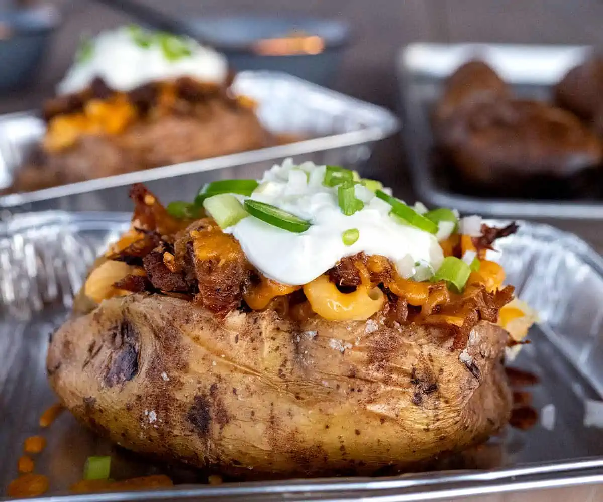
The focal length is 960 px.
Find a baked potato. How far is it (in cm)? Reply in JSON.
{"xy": [278, 353], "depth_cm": 28.1}
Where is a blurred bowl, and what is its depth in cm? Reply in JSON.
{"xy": [278, 43], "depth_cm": 62.1}
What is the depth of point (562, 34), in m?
0.789
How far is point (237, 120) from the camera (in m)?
0.495
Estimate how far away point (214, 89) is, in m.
0.506
